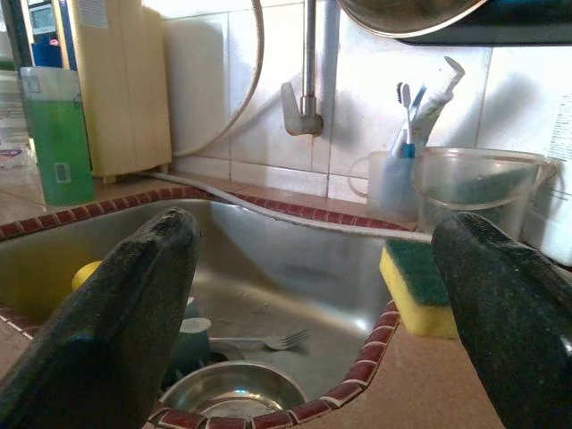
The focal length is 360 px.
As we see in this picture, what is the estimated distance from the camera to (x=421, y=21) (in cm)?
38.6

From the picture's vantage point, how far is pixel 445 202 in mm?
353

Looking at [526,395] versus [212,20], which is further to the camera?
[212,20]

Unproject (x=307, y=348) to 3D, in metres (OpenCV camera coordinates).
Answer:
(0.028, 0.175, 0.453)

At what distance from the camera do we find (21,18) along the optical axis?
0.555 metres

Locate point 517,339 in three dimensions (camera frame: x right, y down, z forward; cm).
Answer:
(4.3, 2.4, 6.6)

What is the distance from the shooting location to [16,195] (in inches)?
20.25

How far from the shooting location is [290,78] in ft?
1.763

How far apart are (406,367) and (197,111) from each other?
0.565m

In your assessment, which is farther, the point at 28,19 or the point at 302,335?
the point at 28,19

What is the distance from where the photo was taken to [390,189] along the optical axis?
1.425 ft

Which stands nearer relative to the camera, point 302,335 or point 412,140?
point 412,140

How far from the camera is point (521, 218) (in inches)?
13.49

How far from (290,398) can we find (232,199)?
11.08 inches

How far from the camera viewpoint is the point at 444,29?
0.393m

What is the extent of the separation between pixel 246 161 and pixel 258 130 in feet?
0.191

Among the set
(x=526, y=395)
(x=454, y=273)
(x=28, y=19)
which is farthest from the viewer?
(x=28, y=19)

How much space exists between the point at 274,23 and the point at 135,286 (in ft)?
1.817

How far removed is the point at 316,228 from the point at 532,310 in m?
0.399

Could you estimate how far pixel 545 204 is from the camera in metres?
0.343

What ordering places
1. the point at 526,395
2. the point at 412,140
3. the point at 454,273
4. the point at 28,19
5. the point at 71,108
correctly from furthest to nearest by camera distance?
the point at 28,19 > the point at 71,108 > the point at 412,140 > the point at 454,273 > the point at 526,395

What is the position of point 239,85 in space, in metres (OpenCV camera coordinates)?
(-0.075, -0.204, 0.589)

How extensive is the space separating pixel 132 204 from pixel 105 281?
1.628 ft
